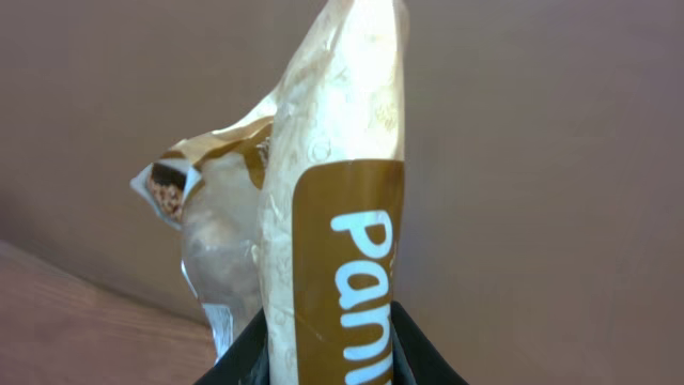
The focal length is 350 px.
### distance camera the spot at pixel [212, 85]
29.8 centimeters

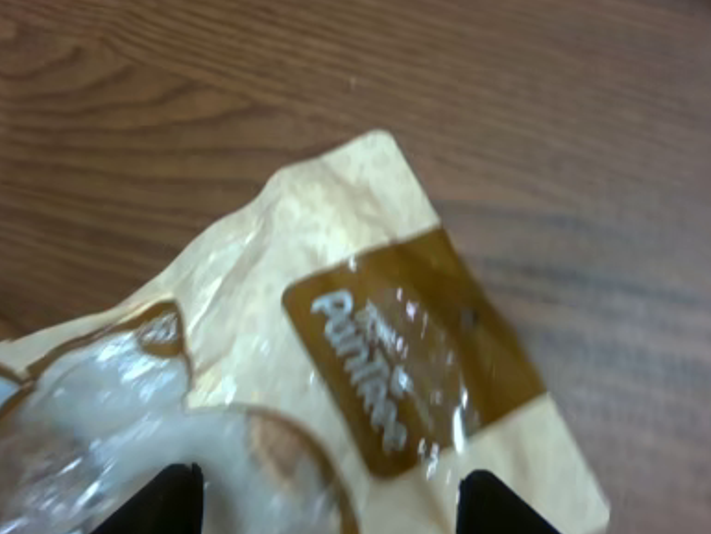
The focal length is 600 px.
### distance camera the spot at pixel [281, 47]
24.7 centimeters

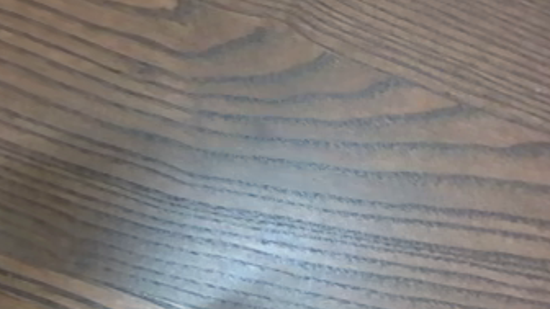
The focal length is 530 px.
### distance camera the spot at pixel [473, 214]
23.8 centimeters

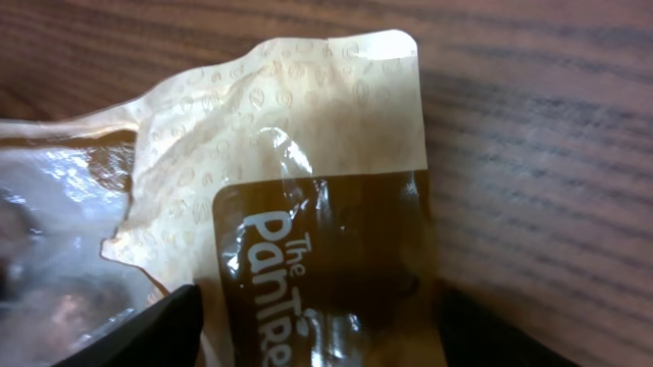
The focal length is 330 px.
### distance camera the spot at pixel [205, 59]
12.6 centimeters

